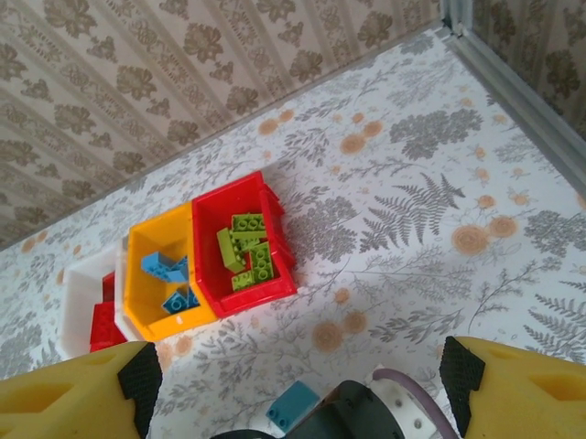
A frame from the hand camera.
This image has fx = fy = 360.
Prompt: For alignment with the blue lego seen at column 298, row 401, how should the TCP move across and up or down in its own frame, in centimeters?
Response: right: 0.3, down: 29.2

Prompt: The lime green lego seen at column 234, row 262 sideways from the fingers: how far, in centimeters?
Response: left: 8.7

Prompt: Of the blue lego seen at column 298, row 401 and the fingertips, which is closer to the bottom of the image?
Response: the blue lego seen at column 298, row 401

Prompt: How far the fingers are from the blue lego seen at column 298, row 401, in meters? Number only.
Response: 0.361

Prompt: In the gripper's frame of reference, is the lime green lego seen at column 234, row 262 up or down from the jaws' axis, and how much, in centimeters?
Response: down: 20.6

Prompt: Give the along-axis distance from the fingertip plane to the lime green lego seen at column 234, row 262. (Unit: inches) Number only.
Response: 14.8

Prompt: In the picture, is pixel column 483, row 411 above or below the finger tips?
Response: below

